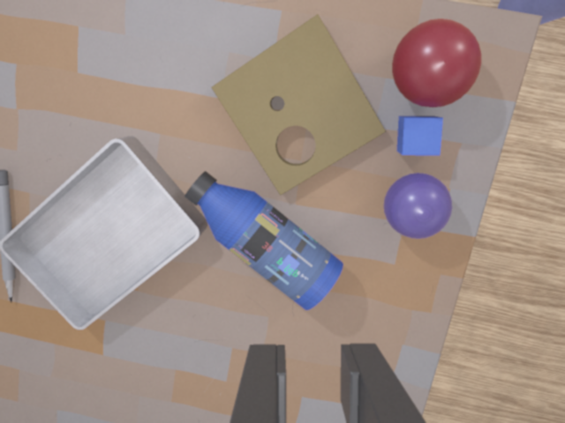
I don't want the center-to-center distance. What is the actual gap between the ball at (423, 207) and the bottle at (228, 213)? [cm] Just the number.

5.5

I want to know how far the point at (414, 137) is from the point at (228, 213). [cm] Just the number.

16.8

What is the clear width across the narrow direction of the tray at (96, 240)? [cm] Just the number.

11.0

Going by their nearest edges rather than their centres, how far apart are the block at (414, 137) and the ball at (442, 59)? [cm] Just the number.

0.8

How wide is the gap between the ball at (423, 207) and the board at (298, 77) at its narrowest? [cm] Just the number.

4.1

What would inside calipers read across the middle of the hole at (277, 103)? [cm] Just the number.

1.3

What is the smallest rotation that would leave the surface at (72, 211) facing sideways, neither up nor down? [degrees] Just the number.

90

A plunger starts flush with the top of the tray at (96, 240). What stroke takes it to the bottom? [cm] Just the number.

2.7

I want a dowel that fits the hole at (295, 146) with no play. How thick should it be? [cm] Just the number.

3.6

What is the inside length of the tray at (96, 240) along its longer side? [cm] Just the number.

16.3

